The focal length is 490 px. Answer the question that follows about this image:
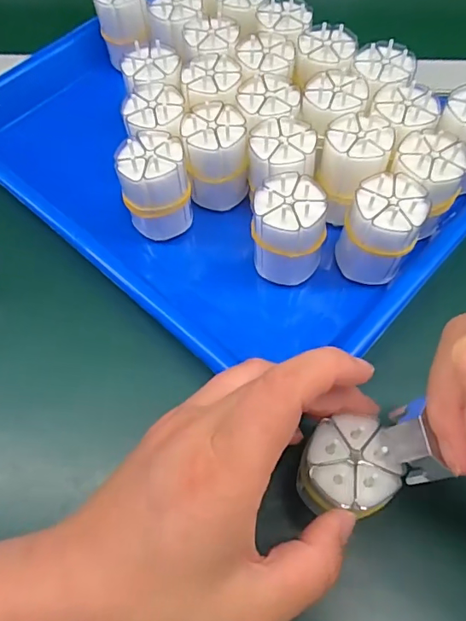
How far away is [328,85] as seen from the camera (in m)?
0.297

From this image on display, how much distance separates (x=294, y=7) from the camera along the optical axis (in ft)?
1.104

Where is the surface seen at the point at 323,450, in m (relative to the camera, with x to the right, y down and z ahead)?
(0.038, 0.059, 0.207)

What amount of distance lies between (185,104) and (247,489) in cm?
22.9

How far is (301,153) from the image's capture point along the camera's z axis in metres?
0.270

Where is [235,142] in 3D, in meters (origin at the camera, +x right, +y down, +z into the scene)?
(0.001, -0.097, 0.281)

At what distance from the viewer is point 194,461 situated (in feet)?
0.538

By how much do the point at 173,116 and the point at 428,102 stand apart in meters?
0.150

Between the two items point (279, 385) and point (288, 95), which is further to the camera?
point (288, 95)

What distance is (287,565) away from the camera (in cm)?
17.2

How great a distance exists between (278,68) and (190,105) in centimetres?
6.3

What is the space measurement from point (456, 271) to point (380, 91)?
1.682 ft

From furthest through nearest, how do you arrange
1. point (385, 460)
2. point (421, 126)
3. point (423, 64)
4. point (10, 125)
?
point (423, 64) → point (10, 125) → point (421, 126) → point (385, 460)

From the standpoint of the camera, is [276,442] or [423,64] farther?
[423,64]

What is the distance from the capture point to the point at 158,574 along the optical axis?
0.514 feet

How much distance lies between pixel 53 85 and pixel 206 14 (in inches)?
5.36

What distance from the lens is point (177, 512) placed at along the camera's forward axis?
0.523ft

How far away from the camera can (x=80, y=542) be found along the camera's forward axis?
178mm

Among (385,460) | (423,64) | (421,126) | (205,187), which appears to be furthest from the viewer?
(423,64)

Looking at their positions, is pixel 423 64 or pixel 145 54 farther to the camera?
pixel 423 64

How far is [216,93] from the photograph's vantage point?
299mm

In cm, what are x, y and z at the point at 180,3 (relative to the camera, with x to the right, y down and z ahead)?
(-3.7, -21.6, 34.3)

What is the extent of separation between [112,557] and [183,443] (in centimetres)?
4.5
